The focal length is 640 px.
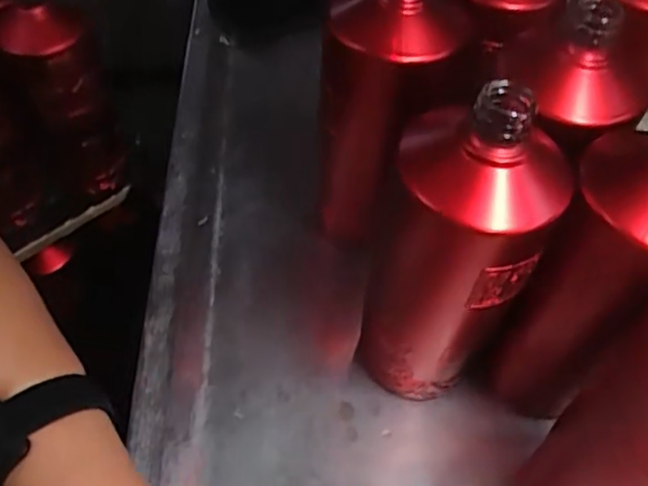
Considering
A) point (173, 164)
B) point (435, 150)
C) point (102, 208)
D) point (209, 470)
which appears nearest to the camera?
point (435, 150)

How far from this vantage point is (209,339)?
1.429 feet

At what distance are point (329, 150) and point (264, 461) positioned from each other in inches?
8.65

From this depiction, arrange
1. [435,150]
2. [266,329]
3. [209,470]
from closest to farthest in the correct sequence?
[435,150], [209,470], [266,329]

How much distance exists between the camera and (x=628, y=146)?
0.308 m

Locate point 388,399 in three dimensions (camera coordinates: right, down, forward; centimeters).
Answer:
(4.2, 10.2, 41.5)

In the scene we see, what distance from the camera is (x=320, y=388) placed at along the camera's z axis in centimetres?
41.4

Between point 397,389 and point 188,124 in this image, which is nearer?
point 397,389

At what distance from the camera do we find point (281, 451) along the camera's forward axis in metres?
0.389

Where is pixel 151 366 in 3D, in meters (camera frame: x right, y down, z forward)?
(-0.111, 0.080, 0.413)

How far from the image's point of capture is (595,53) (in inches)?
13.34

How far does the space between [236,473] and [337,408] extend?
73 millimetres

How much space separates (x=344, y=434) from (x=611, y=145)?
0.227m

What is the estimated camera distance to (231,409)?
0.403 m

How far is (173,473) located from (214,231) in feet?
0.612

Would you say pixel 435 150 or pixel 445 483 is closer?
pixel 435 150

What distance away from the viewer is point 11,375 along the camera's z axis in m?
0.311

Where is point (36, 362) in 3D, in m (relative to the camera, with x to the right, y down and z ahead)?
(-0.145, 0.060, 0.322)

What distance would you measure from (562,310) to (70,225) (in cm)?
50.5

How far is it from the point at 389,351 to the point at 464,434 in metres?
0.086

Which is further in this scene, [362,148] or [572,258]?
[362,148]

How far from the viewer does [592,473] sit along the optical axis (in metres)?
0.318

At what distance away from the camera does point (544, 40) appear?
36.4 cm
